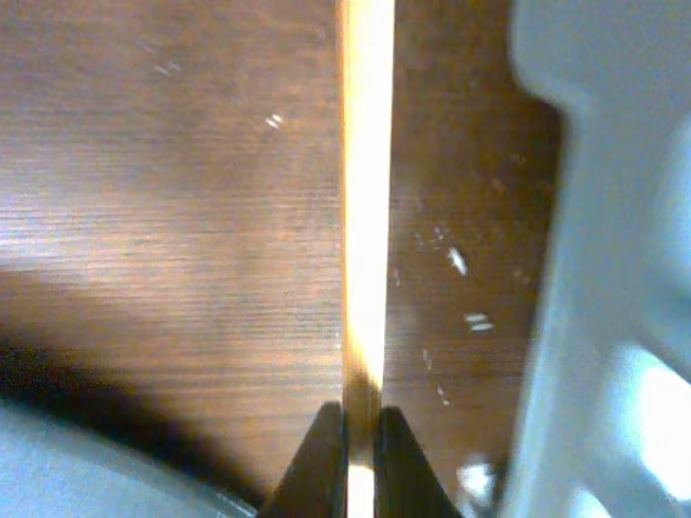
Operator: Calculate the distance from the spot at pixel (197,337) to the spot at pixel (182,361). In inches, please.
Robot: 0.4 inches or so.
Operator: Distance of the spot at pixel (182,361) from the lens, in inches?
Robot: Maybe 5.9 inches.
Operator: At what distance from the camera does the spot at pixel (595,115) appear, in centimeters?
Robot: The spot at pixel (595,115) sits about 10.7 centimeters away.
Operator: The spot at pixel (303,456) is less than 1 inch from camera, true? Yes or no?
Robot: no
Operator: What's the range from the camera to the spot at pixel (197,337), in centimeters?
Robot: I'd estimate 14.6 centimeters.
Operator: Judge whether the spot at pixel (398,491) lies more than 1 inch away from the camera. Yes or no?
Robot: yes
